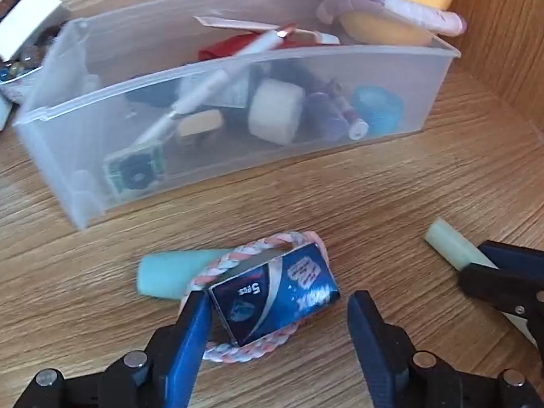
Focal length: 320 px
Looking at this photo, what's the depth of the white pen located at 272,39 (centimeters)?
16.4 cm, roughly.
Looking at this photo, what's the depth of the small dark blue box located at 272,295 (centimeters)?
11.6 cm, roughly.
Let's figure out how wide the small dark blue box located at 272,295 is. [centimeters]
It measures about 2.6 cm.
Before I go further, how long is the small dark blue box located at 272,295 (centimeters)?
I'd put the small dark blue box located at 272,295 at 4.6 cm.
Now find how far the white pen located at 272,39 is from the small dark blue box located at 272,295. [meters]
I get 0.141 m.
